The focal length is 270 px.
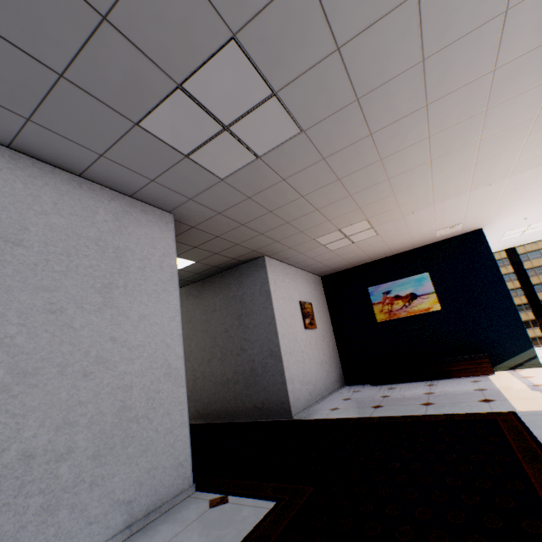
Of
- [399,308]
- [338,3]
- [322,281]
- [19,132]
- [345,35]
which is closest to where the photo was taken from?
[338,3]

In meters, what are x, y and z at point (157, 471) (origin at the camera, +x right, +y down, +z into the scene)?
(-0.99, 1.76, 2.38)

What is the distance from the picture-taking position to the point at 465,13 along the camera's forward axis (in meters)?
1.76

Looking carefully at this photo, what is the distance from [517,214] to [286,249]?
194 inches

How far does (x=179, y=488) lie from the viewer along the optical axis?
2.50 meters

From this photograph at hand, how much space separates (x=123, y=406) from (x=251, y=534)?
1367 mm

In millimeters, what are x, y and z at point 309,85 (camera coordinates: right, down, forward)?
(293, -1415, 2062)

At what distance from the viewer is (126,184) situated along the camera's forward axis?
277 cm

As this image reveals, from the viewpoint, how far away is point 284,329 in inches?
207

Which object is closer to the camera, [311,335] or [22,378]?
[22,378]

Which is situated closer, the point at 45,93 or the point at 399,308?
the point at 45,93

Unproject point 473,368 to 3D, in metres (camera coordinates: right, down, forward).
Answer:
(4.07, 1.96, 5.44)

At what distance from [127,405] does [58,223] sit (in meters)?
1.66

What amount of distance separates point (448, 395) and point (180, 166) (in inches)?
202

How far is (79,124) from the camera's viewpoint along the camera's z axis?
2.05m

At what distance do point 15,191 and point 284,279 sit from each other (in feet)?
14.8

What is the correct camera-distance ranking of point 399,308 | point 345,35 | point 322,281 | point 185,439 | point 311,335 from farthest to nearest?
point 322,281 > point 399,308 > point 311,335 > point 185,439 > point 345,35

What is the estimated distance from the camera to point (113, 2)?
1421mm

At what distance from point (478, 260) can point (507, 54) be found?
16.5ft

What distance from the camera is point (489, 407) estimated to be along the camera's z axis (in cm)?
347

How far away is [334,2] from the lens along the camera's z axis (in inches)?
62.6

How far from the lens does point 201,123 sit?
2.22 metres
